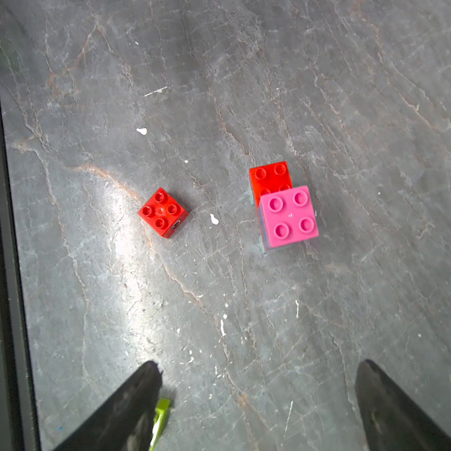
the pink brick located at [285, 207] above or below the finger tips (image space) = above
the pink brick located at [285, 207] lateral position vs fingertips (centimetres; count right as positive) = 1.5
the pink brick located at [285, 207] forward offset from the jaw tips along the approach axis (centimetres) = 8.6
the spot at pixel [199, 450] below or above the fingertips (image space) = below
